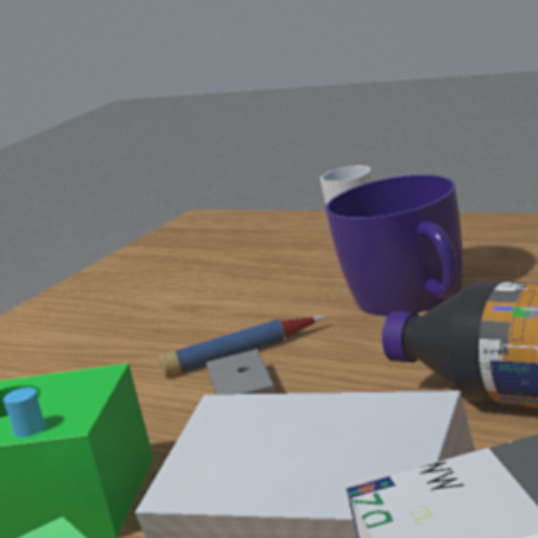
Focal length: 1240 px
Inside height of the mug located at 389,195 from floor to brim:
3in
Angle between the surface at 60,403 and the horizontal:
0°
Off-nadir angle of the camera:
71°
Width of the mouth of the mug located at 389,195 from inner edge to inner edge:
3in
